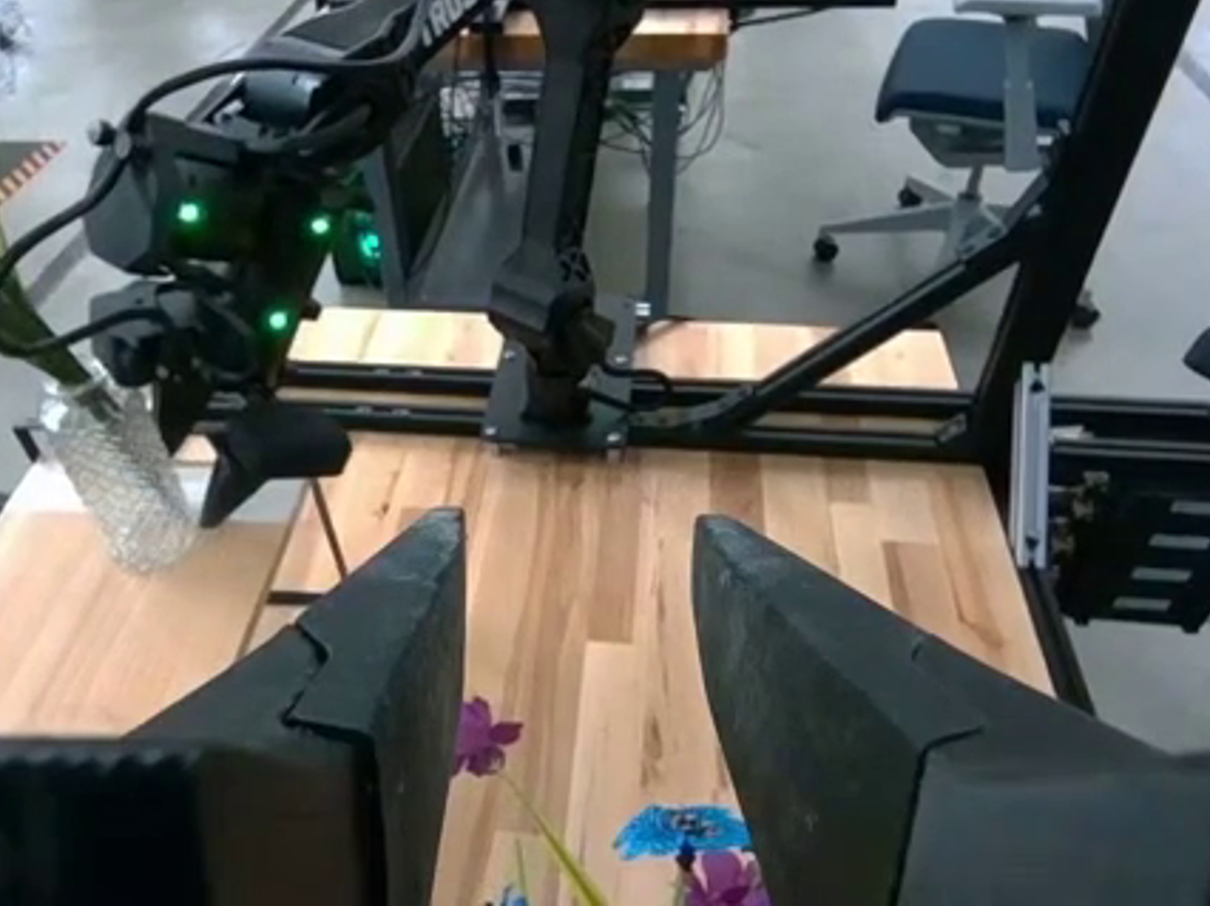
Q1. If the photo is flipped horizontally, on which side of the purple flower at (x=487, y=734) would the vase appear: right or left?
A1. Right

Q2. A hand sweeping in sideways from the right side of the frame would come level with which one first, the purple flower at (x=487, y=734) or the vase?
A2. The purple flower

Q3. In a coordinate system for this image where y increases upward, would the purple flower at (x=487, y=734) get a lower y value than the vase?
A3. Yes

